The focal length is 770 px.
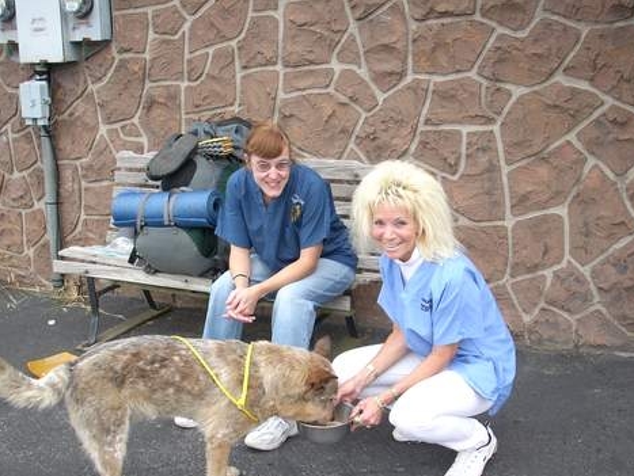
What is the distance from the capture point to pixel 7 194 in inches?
271

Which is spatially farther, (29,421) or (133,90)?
(133,90)

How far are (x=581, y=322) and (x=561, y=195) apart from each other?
2.78ft

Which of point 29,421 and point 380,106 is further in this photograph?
point 380,106

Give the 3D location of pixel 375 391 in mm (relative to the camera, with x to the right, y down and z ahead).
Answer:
(284, 746, 3707)

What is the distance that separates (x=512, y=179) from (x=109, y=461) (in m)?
3.17

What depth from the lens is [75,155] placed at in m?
6.50

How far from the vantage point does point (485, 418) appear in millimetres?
4184

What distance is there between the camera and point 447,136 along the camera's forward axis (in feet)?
17.0

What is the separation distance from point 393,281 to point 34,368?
2.67 metres

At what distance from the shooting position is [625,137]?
475cm

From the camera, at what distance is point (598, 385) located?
179 inches

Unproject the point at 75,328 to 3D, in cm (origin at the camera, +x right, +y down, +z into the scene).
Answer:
(-184, 69, 583)

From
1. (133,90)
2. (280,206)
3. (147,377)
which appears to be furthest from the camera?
(133,90)

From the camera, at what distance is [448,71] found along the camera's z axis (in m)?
5.11

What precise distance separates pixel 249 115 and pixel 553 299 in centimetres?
257

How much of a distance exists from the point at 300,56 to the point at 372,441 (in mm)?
2870

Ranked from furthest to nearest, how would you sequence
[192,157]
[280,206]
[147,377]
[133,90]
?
1. [133,90]
2. [192,157]
3. [280,206]
4. [147,377]

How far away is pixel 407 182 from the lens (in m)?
3.27

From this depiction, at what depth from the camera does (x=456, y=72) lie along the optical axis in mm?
5094

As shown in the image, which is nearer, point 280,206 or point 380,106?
point 280,206

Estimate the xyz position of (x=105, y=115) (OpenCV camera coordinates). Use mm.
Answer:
(-1738, -1001, 6321)

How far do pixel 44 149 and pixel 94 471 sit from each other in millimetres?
3536
